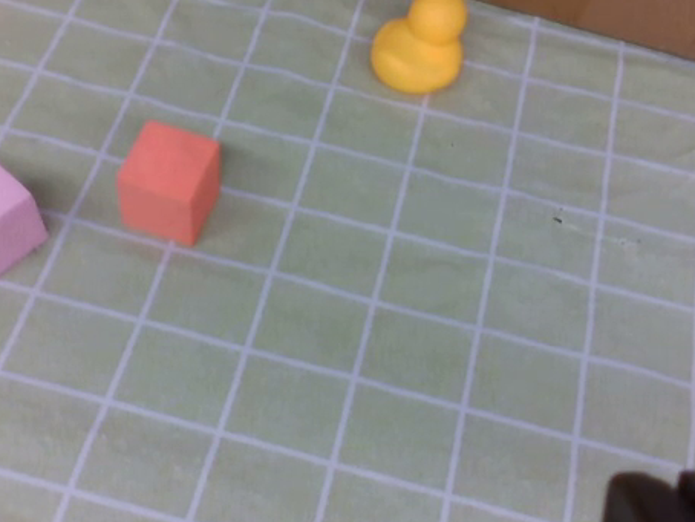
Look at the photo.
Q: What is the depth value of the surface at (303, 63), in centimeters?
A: It's 49 cm away.
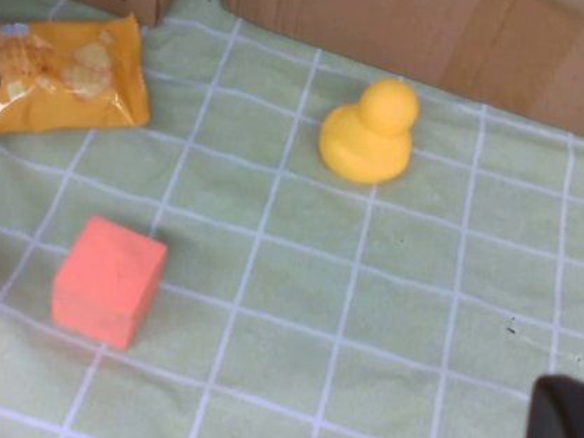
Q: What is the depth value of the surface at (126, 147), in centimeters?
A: It's 41 cm away.
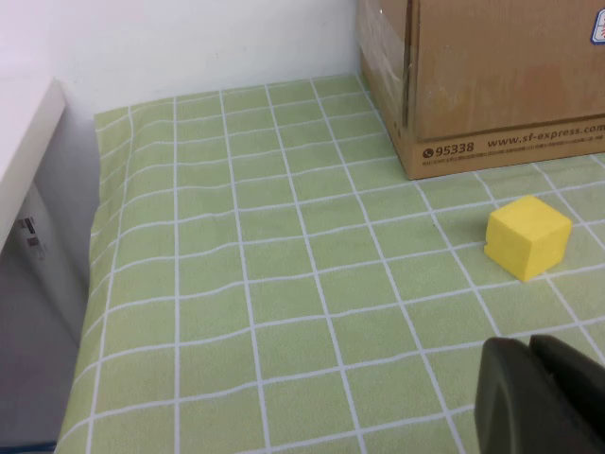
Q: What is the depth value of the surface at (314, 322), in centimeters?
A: It's 37 cm away.
